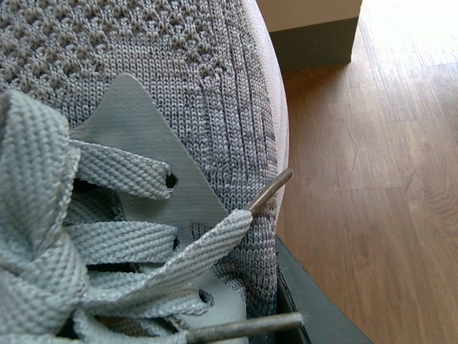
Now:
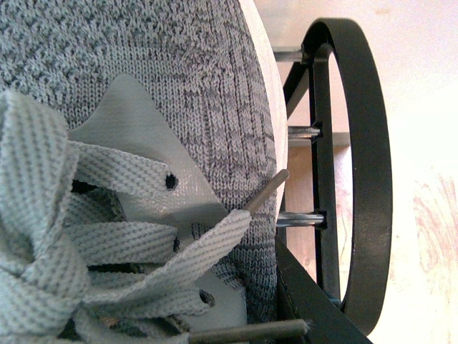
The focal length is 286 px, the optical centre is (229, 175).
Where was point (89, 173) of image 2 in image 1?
moved
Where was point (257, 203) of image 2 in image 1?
moved
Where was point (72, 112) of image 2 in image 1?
moved
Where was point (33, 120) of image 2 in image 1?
moved
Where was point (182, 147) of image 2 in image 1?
moved
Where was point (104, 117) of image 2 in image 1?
moved
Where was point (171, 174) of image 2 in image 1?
moved
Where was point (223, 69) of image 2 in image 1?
moved
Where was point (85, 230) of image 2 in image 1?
moved
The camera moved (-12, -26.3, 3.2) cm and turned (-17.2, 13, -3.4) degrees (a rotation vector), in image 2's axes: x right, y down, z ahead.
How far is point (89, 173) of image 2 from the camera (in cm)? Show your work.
Match in image 1: it moved, so can't triangulate
Estimated depth ≈ 6.6 cm
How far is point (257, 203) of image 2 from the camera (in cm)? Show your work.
Match in image 1: it moved, so can't triangulate
Estimated depth ≈ 7.4 cm
